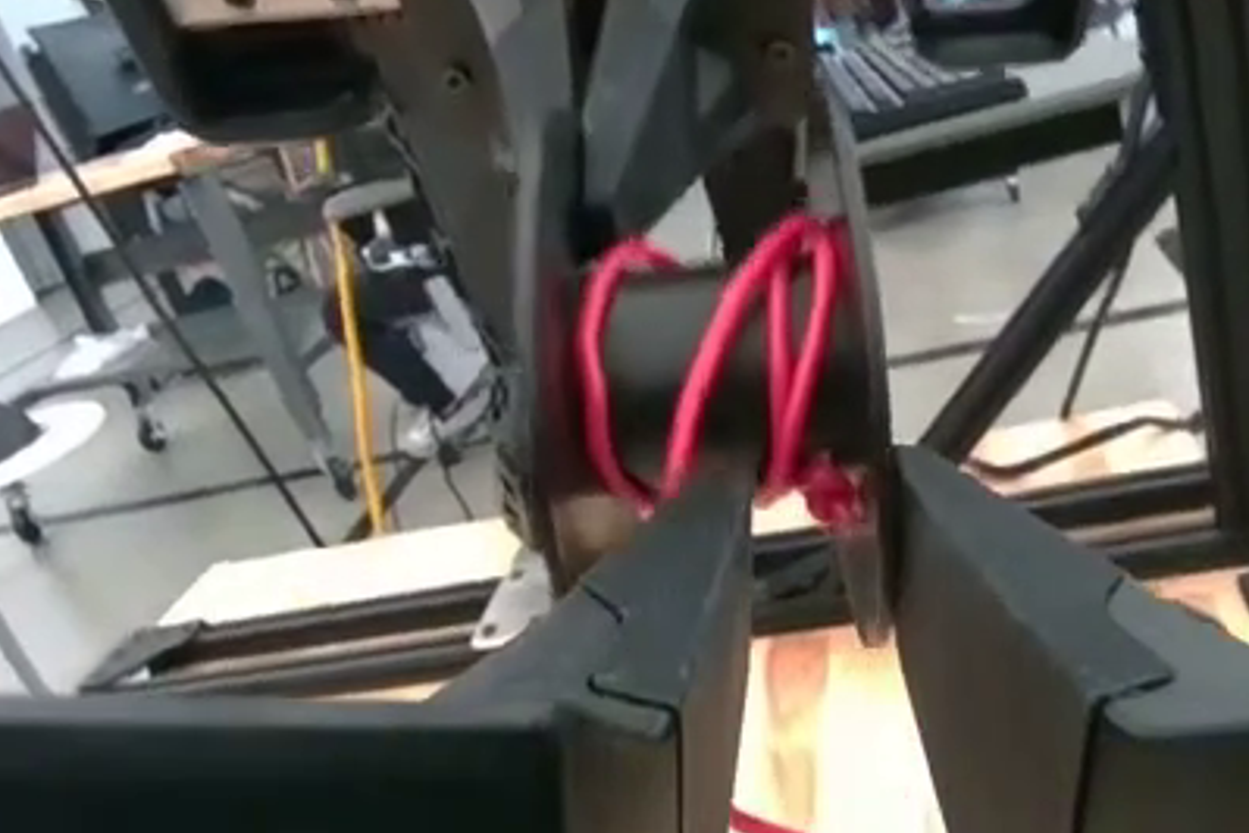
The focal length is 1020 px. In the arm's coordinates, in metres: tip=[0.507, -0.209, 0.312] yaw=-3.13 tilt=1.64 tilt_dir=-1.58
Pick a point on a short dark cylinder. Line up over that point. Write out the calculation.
Short dark cylinder: at (743, 399)
Where the gripper would land: (831, 496)
Offset right in the picture ≈ -0.007 m
Offset up in the picture ≈ 0.005 m
Picture right, in the arm's axes = (cos(yaw), sin(yaw)) = (cos(-3.13), sin(-3.13)) = (-1.000, -0.012)
Picture up, in the arm's axes = (-sin(yaw), cos(yaw)) = (0.012, -1.000)
Move = offset right × picture right + offset up × picture up = -0.007 × (-1.000, -0.012) + 0.005 × (0.012, -1.000) = (0.007, -0.005) m
Target = tip + move = (0.507, -0.209) + (0.007, -0.005) = (0.514, -0.214) m
Length of the move = √(0.007² + (-0.005)²) = 0.009 m
Already lined up (within 0.02 m)? 0.009 < 0.02, so yes
